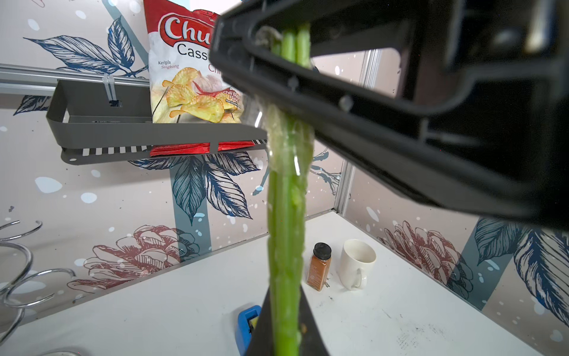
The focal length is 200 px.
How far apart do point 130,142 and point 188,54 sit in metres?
0.174

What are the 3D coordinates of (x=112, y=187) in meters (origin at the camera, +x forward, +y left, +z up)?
(0.435, 0.372, -0.026)

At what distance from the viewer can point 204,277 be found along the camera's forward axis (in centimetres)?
51.2

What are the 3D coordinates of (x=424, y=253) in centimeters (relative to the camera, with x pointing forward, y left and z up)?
(66.4, -47.0, -24.6)

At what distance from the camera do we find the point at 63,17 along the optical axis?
1.058ft

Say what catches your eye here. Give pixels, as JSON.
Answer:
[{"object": "stems", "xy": [286, 230]}]

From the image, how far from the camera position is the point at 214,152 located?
374 mm

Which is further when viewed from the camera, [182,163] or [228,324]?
[182,163]

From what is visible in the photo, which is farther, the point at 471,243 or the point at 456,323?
the point at 471,243

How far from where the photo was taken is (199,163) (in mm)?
527

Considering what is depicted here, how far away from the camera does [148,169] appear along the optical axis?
465 millimetres

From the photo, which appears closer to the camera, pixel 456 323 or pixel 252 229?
pixel 456 323

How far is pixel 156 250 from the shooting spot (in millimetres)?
526

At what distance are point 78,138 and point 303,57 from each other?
0.333 m

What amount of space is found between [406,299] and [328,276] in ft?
0.652

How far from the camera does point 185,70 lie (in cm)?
34.7

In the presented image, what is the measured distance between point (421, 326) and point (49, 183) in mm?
821

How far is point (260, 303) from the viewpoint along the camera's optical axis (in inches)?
18.27
